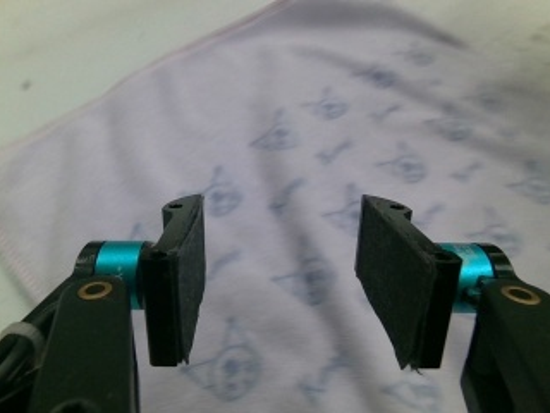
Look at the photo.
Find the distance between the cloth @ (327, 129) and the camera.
23 cm
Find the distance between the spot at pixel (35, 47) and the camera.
23 cm
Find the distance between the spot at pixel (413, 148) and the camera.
23 cm
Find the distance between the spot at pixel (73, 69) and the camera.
22 cm
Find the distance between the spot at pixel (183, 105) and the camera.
22 cm
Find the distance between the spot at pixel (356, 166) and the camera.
22 cm
